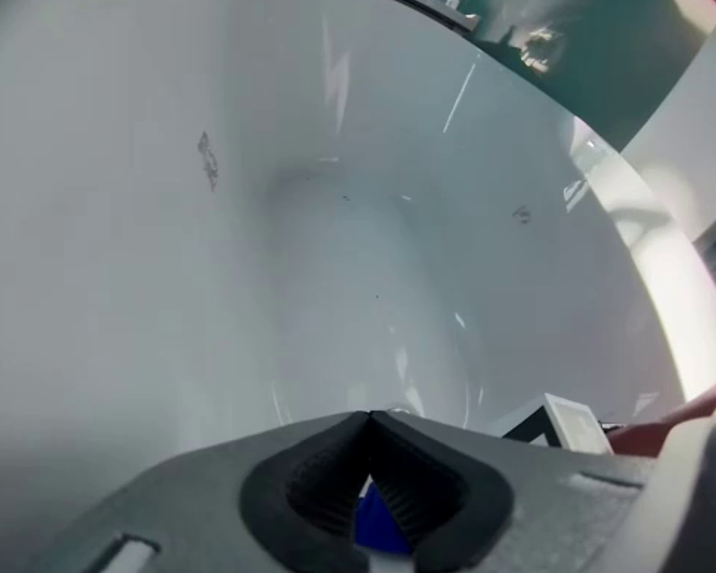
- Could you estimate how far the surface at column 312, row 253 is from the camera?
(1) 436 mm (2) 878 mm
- 1
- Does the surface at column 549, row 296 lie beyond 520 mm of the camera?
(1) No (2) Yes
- 1
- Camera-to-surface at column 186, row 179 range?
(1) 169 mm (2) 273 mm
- 1
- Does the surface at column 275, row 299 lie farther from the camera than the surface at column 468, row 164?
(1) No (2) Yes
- 1
